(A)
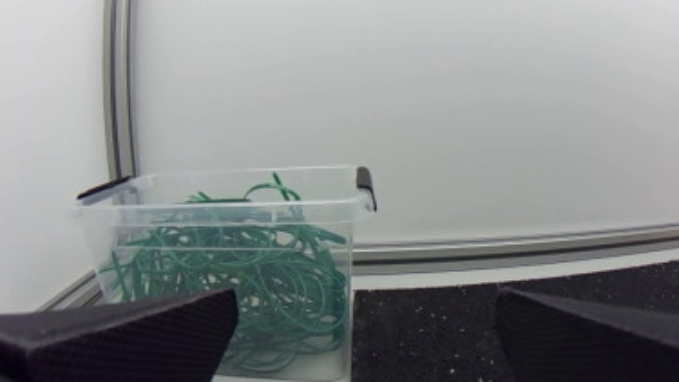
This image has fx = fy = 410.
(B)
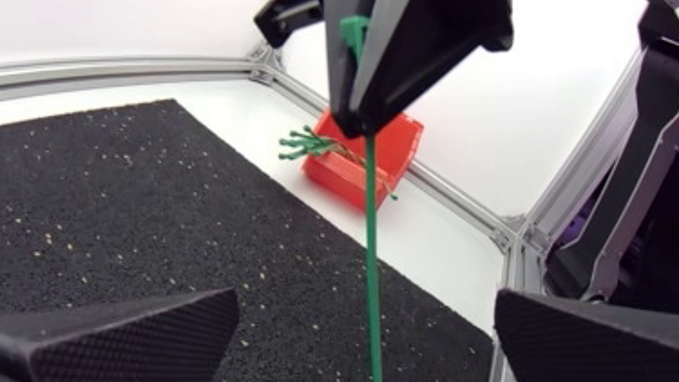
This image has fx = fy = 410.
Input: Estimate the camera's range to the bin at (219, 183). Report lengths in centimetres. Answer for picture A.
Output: about 46.9 centimeters
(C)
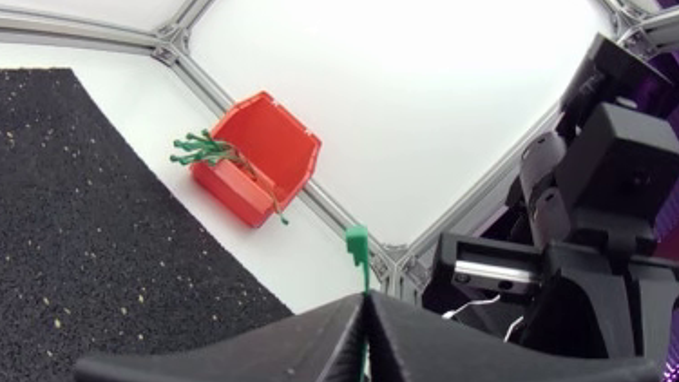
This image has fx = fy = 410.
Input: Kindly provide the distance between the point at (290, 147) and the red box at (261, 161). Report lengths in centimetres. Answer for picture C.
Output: about 6.1 centimeters
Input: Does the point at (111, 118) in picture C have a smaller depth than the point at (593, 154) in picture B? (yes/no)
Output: yes
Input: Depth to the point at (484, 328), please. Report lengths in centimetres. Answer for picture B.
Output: about 50.8 centimeters
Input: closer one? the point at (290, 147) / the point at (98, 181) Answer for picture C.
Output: the point at (98, 181)
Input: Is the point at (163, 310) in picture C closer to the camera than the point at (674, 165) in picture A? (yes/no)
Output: yes
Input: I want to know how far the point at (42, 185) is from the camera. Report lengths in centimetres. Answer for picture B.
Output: about 32.6 centimeters
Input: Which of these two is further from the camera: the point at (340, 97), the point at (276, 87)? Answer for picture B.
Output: the point at (276, 87)
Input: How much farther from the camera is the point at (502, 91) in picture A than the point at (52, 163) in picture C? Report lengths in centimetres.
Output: 24.2 centimeters
